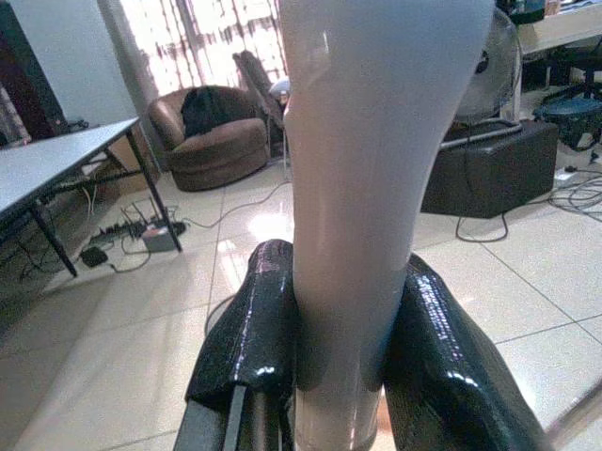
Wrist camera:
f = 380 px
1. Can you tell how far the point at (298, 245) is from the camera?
6.4 cm
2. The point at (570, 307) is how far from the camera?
103.8 cm
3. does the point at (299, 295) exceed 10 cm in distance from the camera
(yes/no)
No
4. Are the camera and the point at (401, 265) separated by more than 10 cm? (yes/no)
No
